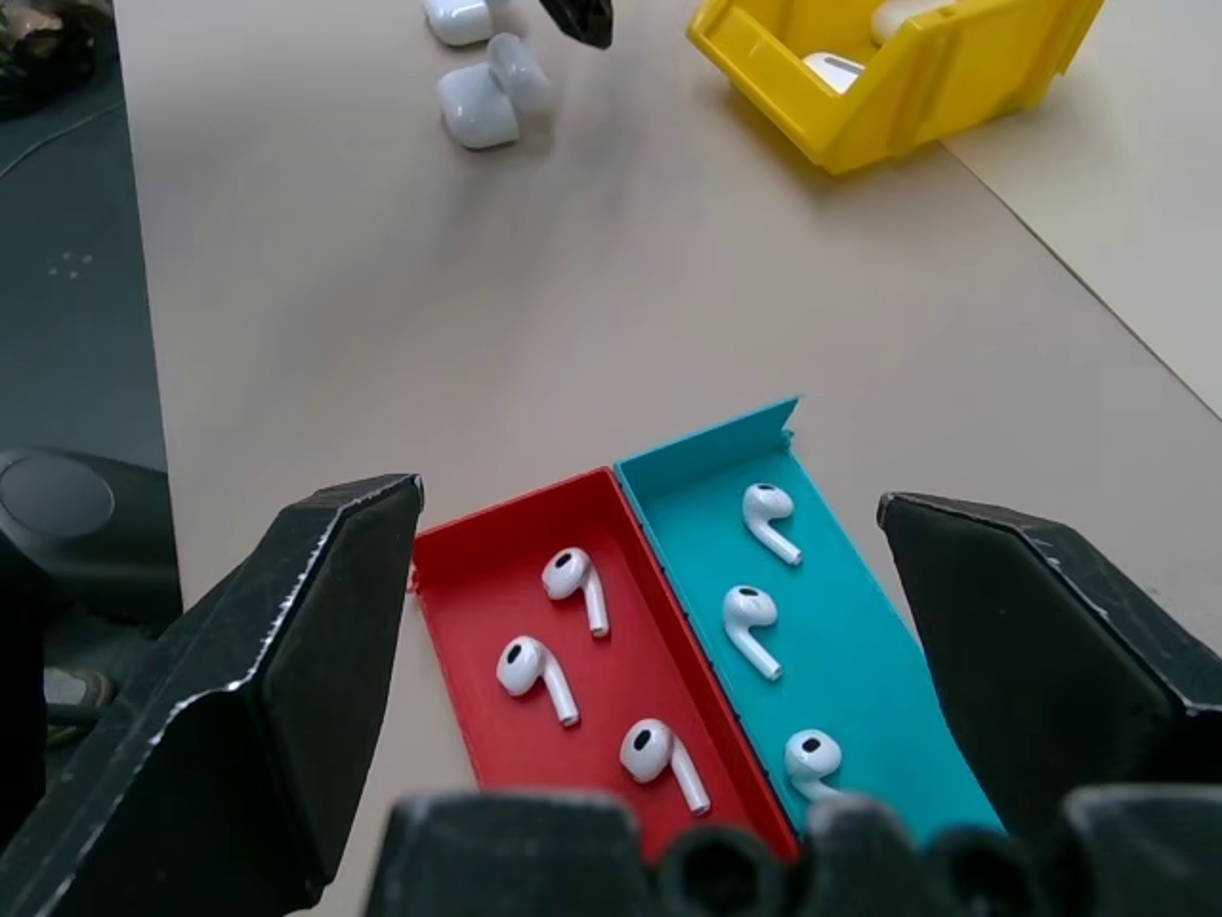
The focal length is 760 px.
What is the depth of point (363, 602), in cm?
7.8
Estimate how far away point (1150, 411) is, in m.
0.303
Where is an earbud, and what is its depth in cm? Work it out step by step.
Pixel: (652, 746)
Edges: (629, 730), (707, 809)
Span in the image = √((707 - 629)² + (809 - 730)²) = 111 px
Physical span ≈ 3.0 cm
Distance from the camera = focal length × physical span / span in the image = 760 × 3.0 / 111 = 20.5 cm
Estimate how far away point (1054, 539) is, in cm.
7.5
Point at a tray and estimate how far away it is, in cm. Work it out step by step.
Pixel: (482, 593)
Edges: (473, 762), (698, 648)
Span in the image = √((698 - 473)² + (762 - 648)²) = 252 px
Physical span ≈ 7.6 cm
Distance from the camera = focal length × physical span / span in the image = 760 × 7.6 / 252 = 22.9 cm
